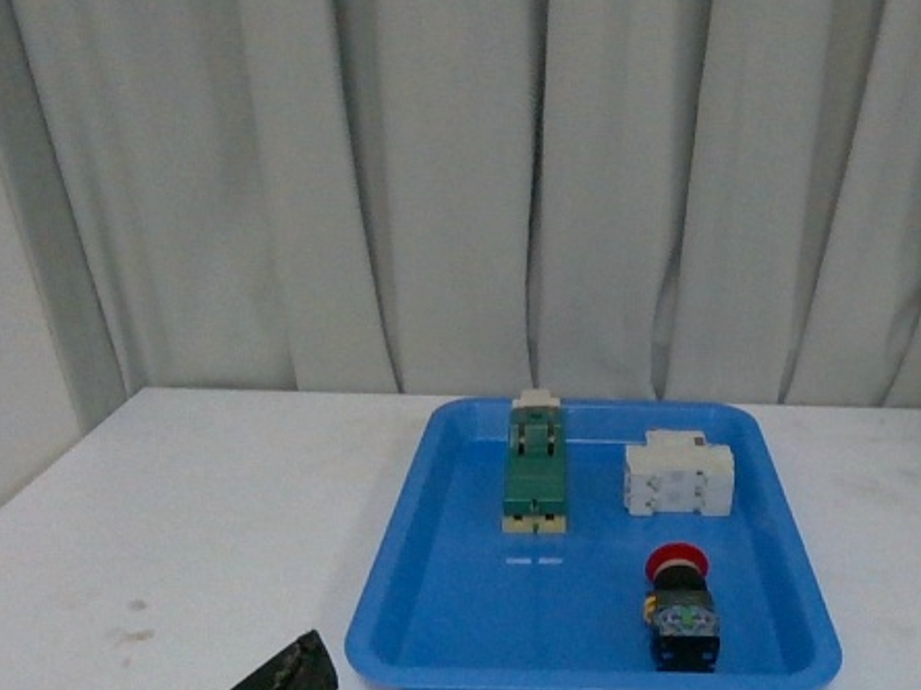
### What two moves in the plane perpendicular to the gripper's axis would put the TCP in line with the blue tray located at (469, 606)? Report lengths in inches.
Left by 3.0 inches, down by 10.2 inches

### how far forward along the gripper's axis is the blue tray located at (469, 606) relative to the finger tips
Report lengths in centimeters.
About 32.5 centimeters

